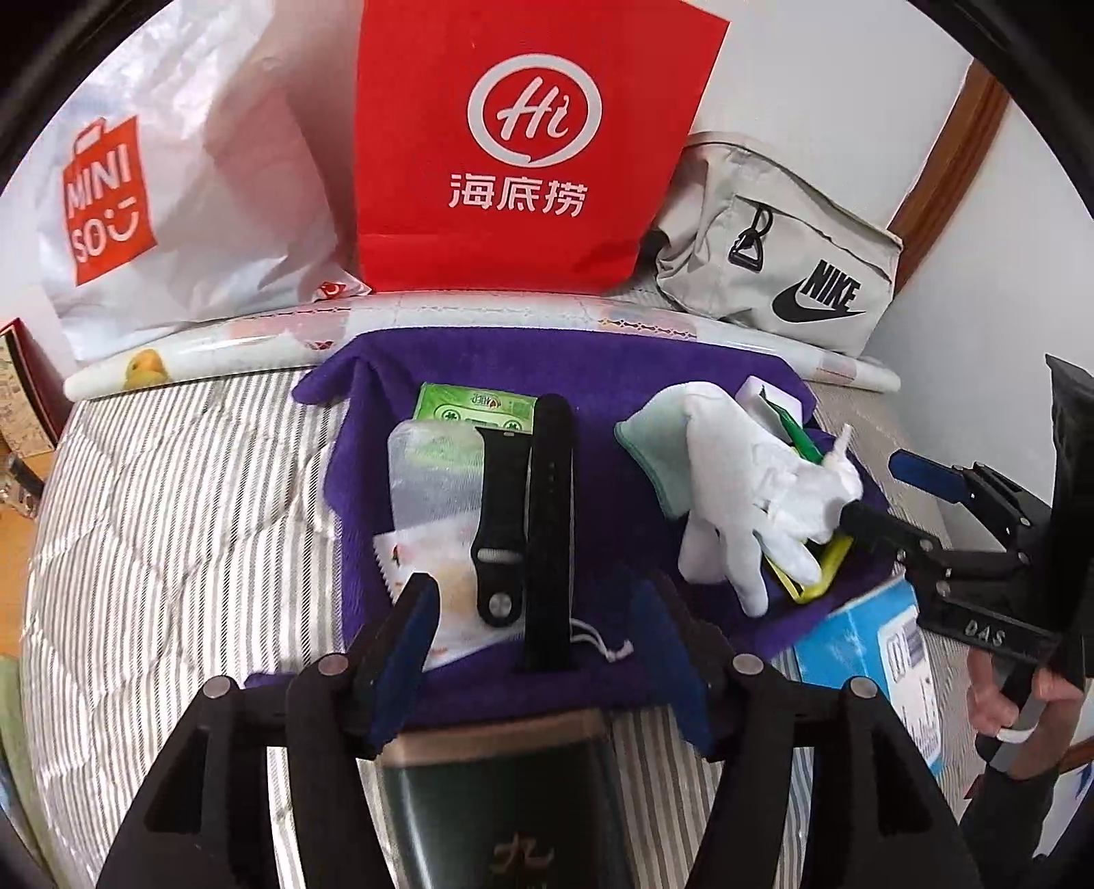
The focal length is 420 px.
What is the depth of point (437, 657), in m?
0.17
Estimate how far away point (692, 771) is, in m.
0.17
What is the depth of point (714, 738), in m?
0.06
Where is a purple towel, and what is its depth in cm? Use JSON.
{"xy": [616, 383], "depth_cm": 27.5}
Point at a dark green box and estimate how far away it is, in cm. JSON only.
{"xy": [507, 807], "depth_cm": 10.3}
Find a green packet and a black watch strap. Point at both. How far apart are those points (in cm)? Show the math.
Green packet: at (472, 407), depth ≈ 21.5 cm
Black watch strap: at (548, 513), depth ≈ 19.9 cm
Offset in the image plane ≈ 6.6 cm
Depth offset = 21.5 - 19.9 = 1.6 cm
Straight-line distance = √(offset in the image plane² + depth offset²) = √(6.6² + 1.6²) = 6.8 cm
